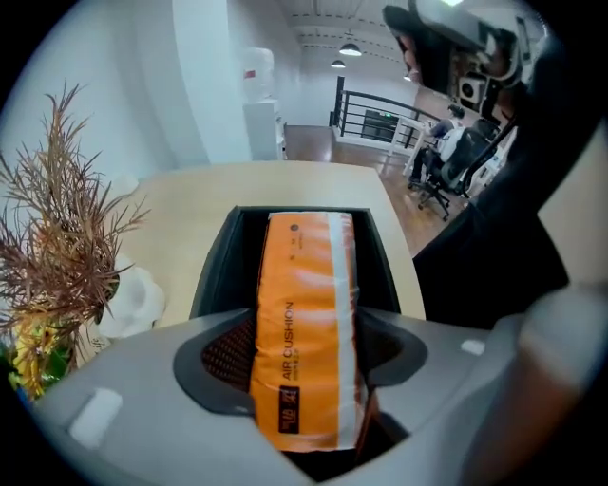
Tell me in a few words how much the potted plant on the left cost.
Can't tell from the photo.
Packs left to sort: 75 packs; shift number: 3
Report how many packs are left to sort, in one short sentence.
There are 75 packs left to sort.
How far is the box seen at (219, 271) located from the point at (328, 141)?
~127.8 inches
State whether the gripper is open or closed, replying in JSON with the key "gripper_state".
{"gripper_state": "open"}
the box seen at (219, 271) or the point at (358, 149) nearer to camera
the box seen at (219, 271)
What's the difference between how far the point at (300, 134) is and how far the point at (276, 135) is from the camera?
~63.3 inches
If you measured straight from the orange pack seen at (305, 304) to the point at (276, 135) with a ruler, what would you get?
~60.9 inches
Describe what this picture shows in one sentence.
A gripper's wide-angle camera looks over a light wooden table where an orange pack lies between the jaws above a dark container, with a dried plant on the left and a person seated in an office area in the background.
